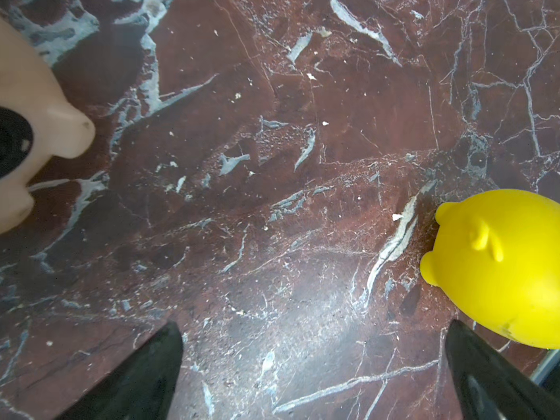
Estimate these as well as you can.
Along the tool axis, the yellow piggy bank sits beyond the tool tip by 5.7 centimeters.
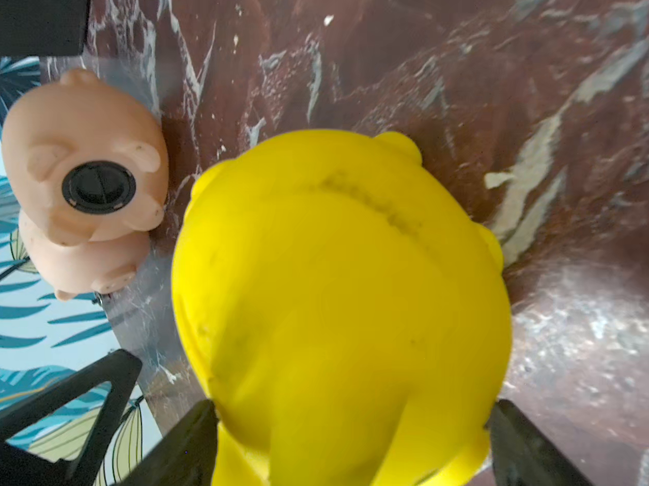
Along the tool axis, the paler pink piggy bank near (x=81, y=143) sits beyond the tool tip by 16.2 centimeters.
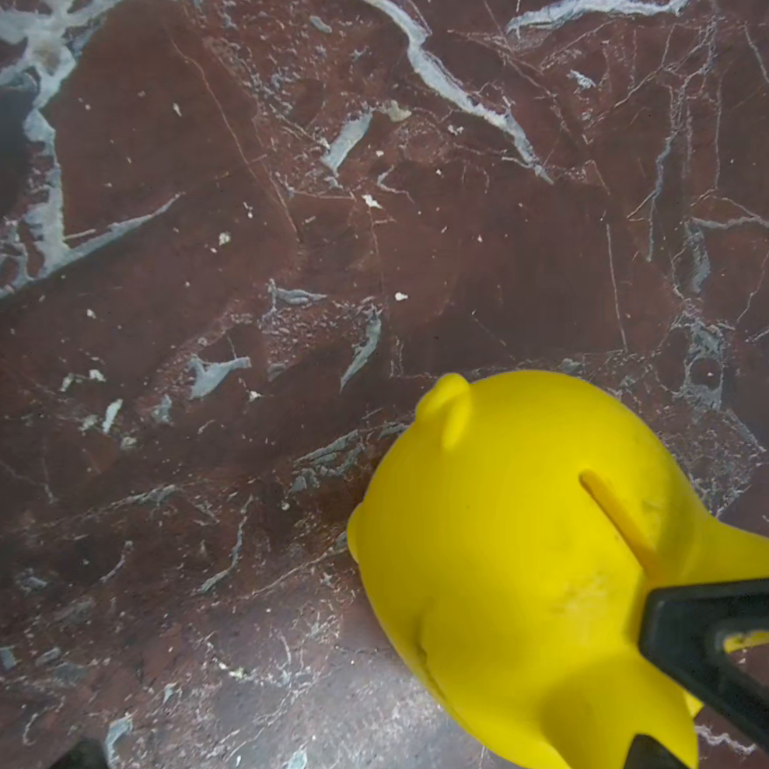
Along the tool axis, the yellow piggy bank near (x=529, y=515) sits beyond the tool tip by 4.4 centimeters.
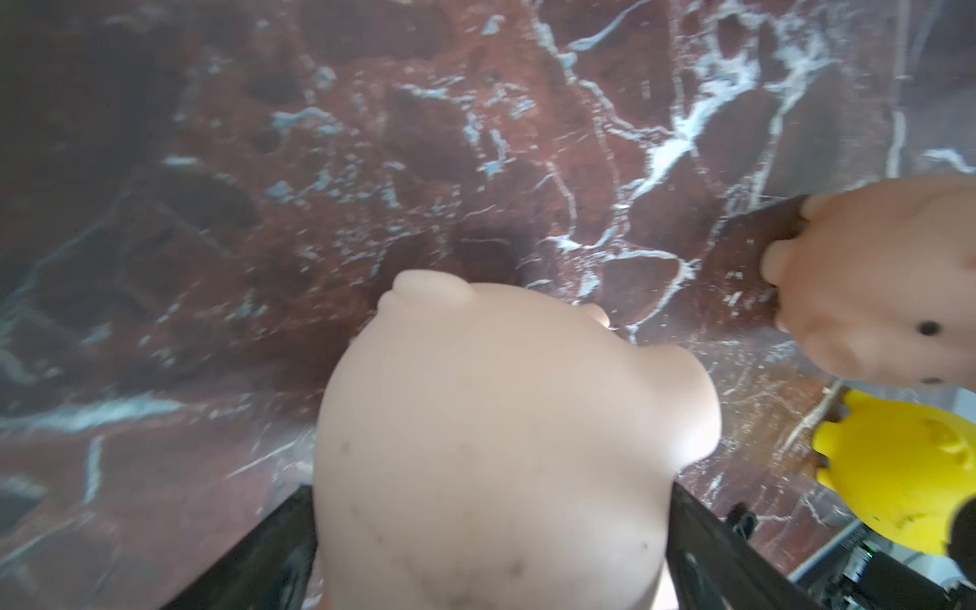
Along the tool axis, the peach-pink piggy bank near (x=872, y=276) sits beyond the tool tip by 10.2 centimeters.
